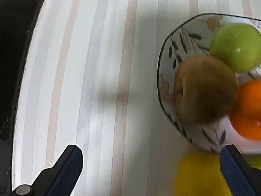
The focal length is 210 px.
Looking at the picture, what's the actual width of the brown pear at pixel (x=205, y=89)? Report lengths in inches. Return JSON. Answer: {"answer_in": 2.4}
